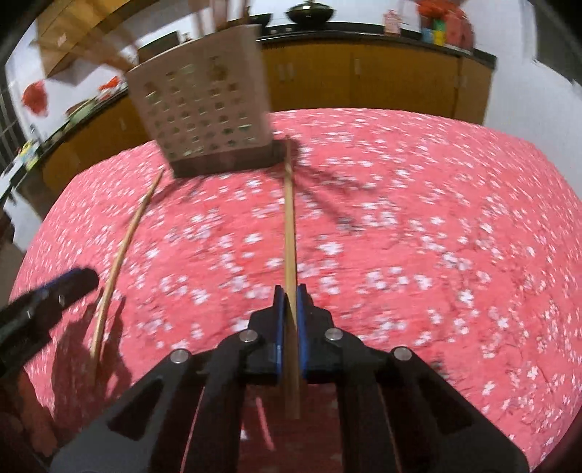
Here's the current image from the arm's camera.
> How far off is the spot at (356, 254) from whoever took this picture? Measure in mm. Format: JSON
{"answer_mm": 143}
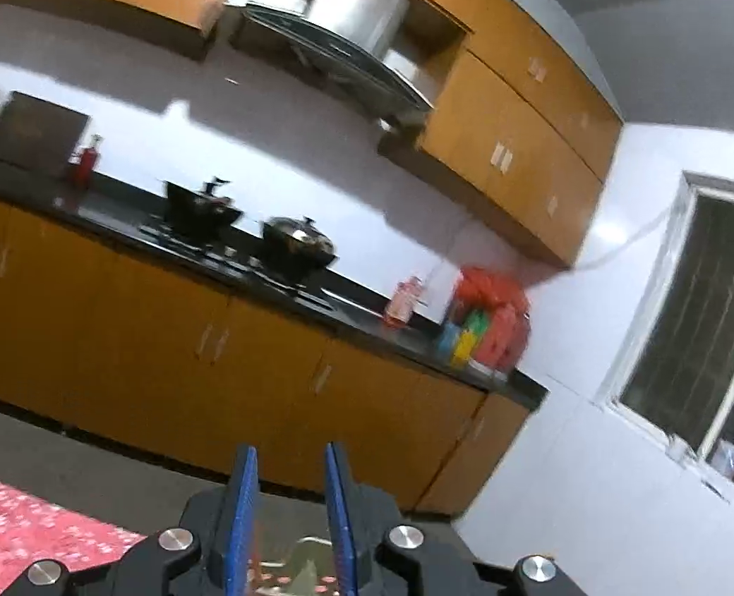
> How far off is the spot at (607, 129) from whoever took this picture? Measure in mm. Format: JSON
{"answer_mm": 2063}
